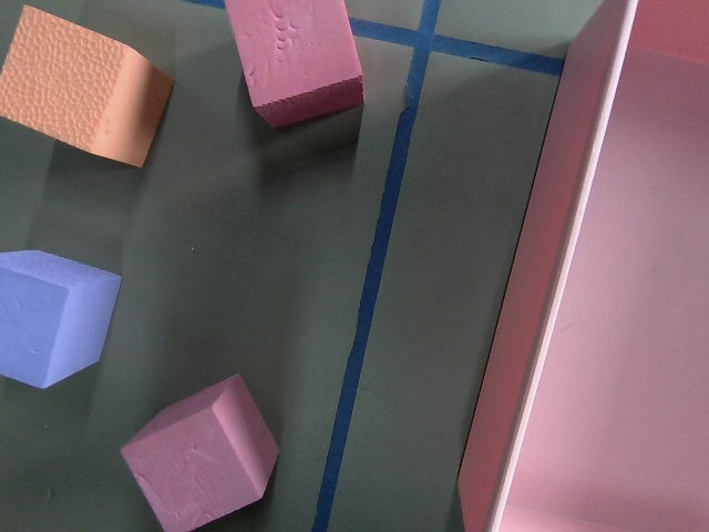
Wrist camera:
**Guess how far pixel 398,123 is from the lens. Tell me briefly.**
Estimated at 32.2 centimeters.

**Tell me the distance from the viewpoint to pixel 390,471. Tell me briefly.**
It's about 33.9 centimeters away.

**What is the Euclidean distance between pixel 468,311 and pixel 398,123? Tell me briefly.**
Straight line: 12.8 centimeters.

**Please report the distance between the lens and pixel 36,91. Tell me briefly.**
About 26.8 centimeters from the camera.

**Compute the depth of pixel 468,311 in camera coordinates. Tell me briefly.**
Somewhere near 33.0 centimeters.

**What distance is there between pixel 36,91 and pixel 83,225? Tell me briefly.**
It comes to 9.3 centimeters.

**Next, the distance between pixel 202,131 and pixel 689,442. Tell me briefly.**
Close to 37.2 centimeters.

